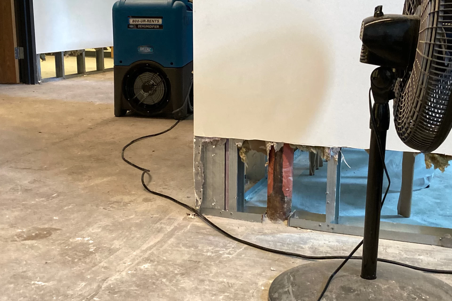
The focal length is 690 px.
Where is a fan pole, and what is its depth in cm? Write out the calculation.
Location: (375, 170)
Edge pixels: (368, 278), (383, 68)
Size in pixels = sqrt((383 - 368)**2 + (278 - 68)**2) = 211 px
Physical size ~ 63.3 cm
Depth = focal length * physical size / size in pixels = 690 * 63.3 / 211 = 207.0 cm
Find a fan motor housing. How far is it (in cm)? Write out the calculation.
Location: (389, 39)
Edge pixels: (362, 46), (418, 33)
Size in pixels = sqrt((418 - 362)**2 + (46 - 33)**2) = 57 px
Physical size ~ 15.7 cm
Depth = focal length * physical size / size in pixels = 690 * 15.7 / 57 = 190.1 cm
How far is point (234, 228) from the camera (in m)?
2.647
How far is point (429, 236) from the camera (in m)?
2.514
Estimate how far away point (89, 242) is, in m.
2.513
